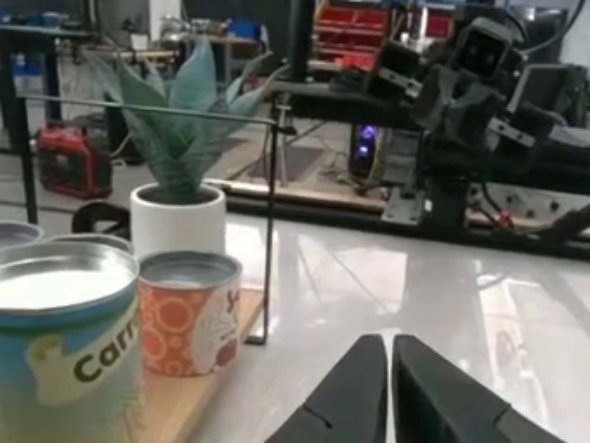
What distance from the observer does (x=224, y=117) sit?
581mm

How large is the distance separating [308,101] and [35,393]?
40.15 inches

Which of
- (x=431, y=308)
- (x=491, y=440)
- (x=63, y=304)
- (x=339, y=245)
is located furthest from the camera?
(x=339, y=245)

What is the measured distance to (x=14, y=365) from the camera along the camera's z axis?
204 millimetres

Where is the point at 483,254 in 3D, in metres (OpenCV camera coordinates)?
(0.241, 0.042, 0.700)

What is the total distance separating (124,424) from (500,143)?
1.513ft

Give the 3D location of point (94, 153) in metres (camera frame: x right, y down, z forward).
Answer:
(-1.263, -0.424, 3.709)

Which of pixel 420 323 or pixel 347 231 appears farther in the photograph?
pixel 347 231

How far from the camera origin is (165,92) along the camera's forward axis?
0.609 metres

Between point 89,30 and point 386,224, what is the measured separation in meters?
4.170

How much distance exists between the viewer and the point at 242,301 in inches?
17.03

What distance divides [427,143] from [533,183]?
1.473 feet

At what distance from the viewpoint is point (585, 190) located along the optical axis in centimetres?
101.9

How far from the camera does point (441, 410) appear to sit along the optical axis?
0.070 m

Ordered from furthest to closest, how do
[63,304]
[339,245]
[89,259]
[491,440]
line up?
[339,245]
[89,259]
[63,304]
[491,440]

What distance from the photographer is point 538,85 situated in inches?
23.94

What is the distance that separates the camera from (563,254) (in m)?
0.703

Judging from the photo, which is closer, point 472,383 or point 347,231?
point 472,383

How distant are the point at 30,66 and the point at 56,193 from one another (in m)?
1.324

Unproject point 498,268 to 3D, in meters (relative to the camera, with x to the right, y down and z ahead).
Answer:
(0.245, 0.056, 0.656)

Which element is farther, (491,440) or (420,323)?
(420,323)

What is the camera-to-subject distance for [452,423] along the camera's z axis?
0.066 meters

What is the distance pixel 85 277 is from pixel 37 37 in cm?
448.6
